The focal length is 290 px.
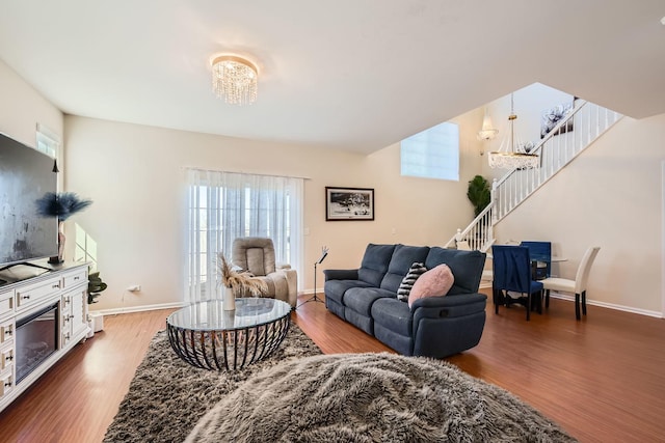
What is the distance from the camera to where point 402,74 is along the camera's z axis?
2.76m

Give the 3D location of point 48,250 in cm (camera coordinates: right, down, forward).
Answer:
(-264, 27, 271)

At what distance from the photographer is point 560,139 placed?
5316 millimetres

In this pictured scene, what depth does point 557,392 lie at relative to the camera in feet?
7.04

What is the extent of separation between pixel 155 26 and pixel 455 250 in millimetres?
3250

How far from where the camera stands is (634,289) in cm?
419

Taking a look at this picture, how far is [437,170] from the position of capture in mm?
6609

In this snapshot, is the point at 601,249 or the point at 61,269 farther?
the point at 601,249

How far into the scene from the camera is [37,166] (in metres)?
2.54

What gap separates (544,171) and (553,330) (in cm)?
327

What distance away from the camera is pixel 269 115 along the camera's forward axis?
3779 mm

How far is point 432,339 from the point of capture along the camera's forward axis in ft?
8.11

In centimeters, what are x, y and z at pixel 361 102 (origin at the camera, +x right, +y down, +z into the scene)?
(33, -140, 340)

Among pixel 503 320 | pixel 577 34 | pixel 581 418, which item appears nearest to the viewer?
pixel 581 418

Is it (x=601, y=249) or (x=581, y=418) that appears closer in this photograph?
(x=581, y=418)

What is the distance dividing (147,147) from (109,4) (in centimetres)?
259

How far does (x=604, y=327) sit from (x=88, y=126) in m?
7.06

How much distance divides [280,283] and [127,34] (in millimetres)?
2977

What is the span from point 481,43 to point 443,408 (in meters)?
2.64

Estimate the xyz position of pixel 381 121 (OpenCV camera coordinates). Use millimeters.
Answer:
(680, -1374, 4008)

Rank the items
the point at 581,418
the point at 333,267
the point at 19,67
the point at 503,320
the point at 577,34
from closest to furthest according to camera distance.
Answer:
the point at 581,418
the point at 577,34
the point at 19,67
the point at 503,320
the point at 333,267

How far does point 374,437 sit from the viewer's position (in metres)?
0.53
